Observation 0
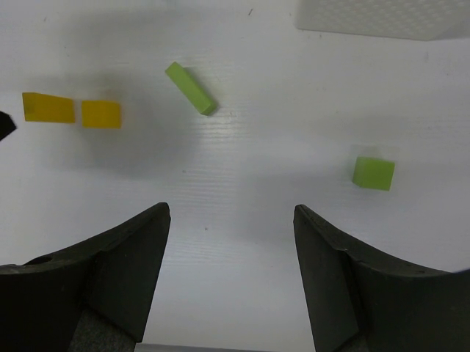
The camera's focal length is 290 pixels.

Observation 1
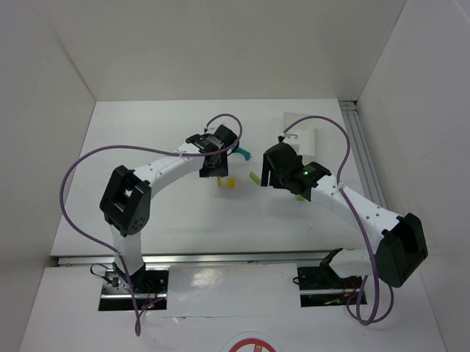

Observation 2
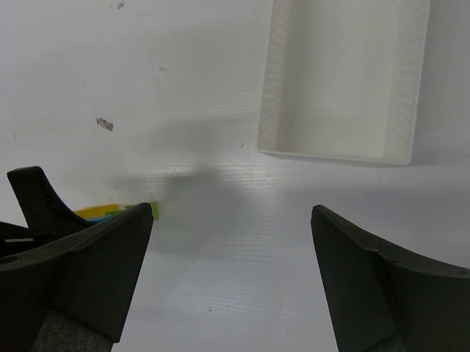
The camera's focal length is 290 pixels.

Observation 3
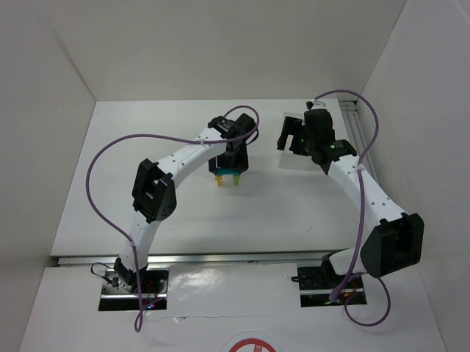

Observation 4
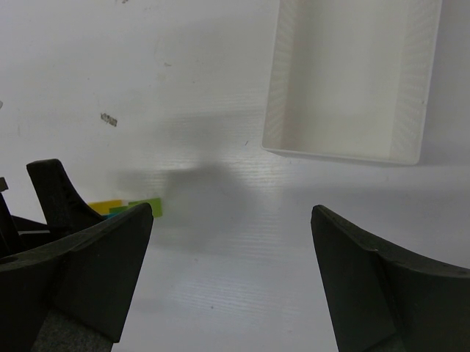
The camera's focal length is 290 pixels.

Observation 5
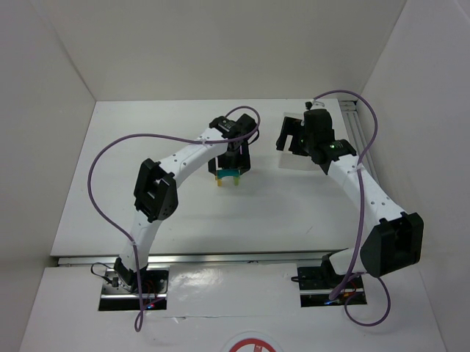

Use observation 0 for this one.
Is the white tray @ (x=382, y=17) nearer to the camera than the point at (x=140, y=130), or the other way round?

the white tray @ (x=382, y=17)

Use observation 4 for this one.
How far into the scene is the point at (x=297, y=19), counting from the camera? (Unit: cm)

32.9 cm

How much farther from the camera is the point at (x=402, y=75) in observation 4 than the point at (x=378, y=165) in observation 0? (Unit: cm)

5.2 cm

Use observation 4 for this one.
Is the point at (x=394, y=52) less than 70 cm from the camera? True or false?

true

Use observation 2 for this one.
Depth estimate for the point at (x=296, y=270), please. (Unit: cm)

33.3 cm

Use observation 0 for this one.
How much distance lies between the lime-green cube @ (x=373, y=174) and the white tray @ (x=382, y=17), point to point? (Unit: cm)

12.2 cm

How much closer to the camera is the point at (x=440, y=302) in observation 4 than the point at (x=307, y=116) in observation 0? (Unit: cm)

21.4 cm

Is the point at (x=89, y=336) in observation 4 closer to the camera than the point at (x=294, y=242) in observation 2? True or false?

true

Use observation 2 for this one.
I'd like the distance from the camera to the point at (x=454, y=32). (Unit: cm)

28.8 cm

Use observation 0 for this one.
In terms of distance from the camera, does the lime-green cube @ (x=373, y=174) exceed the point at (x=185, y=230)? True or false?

false

